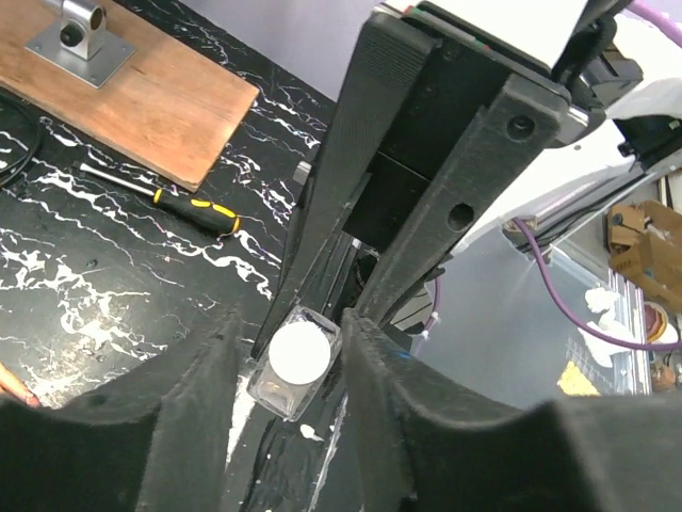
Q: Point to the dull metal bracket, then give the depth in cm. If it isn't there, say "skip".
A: column 79, row 32, 53.1 cm
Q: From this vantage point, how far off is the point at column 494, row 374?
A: The camera is 68.1 cm from the point at column 494, row 374.
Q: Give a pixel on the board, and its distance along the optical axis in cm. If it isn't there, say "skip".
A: column 162, row 110, 59.2 cm
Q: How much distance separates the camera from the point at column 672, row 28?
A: 33.1 cm, roughly.
